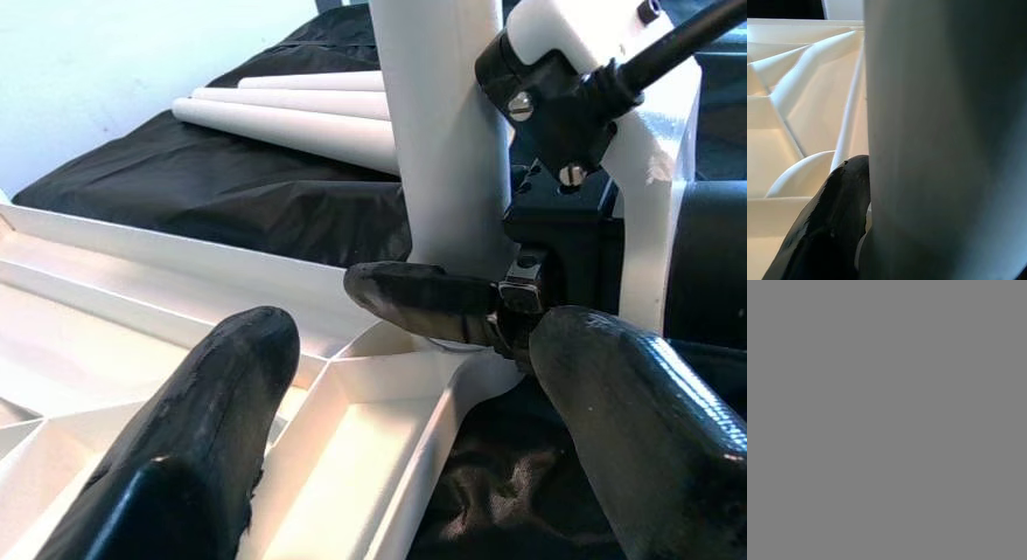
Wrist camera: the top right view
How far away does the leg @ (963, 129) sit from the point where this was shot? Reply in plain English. Its depth is about 0.050 meters.
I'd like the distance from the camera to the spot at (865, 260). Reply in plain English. It's about 0.072 meters away.
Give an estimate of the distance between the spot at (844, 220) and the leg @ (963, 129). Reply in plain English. Somewhere around 0.040 meters.
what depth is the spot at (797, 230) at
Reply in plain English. I'd say 0.062 meters.
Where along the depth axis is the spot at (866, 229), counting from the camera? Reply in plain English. 0.077 meters from the camera.
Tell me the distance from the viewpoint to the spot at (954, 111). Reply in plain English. Close to 0.049 meters.
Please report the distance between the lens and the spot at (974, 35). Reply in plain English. Roughly 0.042 meters from the viewpoint.
